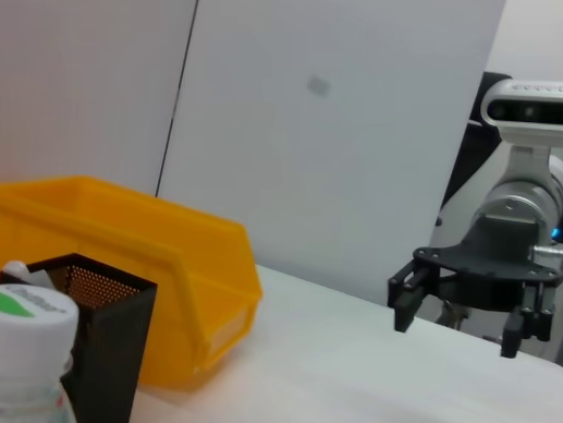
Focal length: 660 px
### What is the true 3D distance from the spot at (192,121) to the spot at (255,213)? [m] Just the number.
0.158

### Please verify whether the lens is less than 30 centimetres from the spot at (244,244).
No

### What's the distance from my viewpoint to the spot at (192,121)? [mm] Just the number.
944

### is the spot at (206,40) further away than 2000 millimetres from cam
No

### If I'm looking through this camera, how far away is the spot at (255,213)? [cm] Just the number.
94.9

